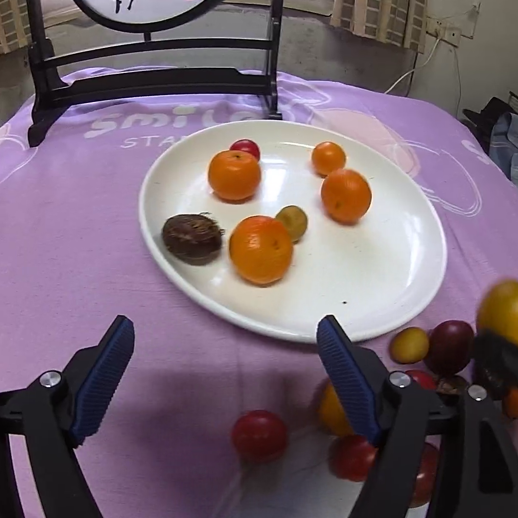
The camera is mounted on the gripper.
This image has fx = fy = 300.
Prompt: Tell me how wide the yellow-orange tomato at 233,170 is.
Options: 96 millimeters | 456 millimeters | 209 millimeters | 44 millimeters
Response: 44 millimeters

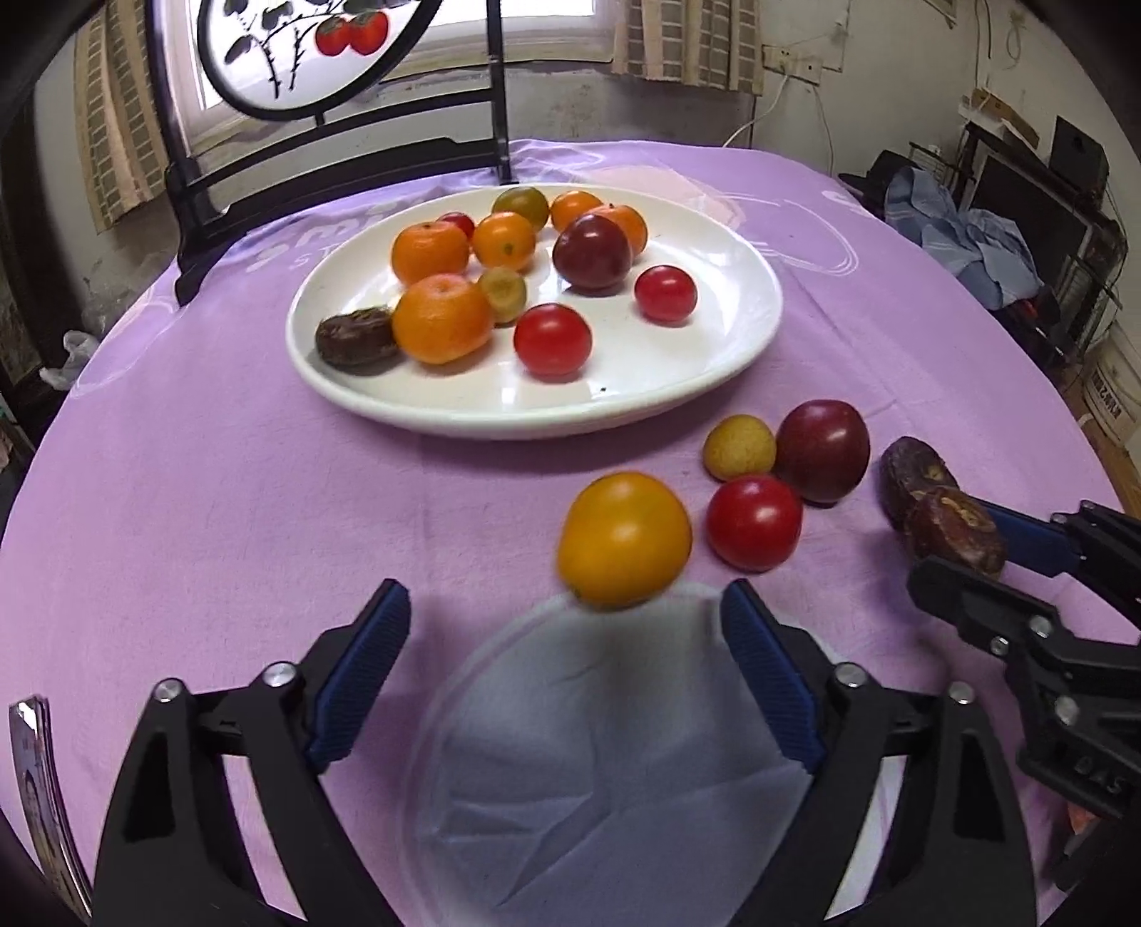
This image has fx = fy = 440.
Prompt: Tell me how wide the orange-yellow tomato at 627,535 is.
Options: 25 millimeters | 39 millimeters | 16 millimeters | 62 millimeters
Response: 39 millimeters

